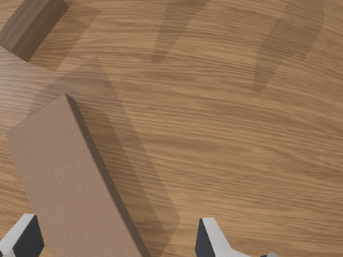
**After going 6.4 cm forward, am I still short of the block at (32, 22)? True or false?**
true

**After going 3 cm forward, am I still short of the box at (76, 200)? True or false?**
true

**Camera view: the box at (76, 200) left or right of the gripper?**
left

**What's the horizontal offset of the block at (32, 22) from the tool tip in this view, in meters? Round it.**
0.09 m to the left

